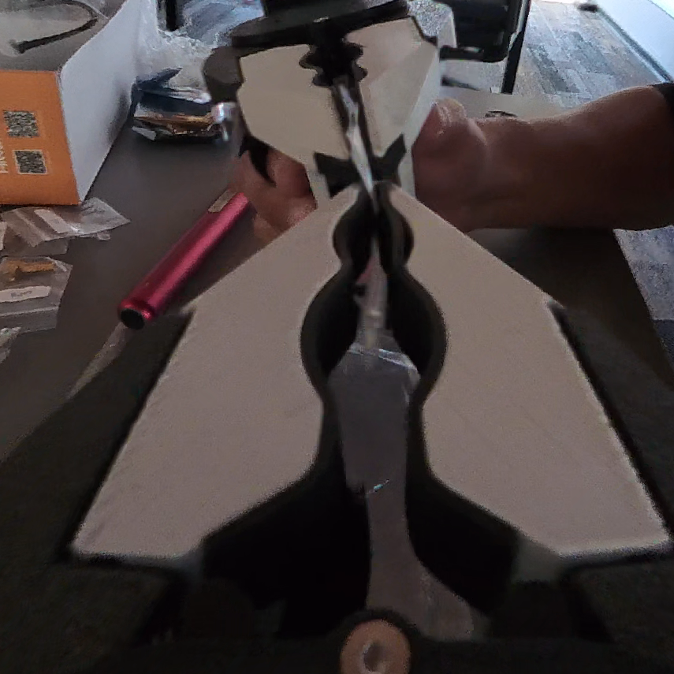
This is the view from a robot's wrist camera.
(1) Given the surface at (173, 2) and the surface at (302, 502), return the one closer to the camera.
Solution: surface at (302, 502)
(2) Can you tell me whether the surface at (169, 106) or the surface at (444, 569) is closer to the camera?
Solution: surface at (444, 569)
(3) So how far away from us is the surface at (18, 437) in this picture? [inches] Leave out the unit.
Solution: 10.9
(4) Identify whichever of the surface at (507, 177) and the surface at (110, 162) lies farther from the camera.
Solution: surface at (110, 162)
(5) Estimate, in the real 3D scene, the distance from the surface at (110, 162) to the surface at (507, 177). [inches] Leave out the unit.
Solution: 11.2
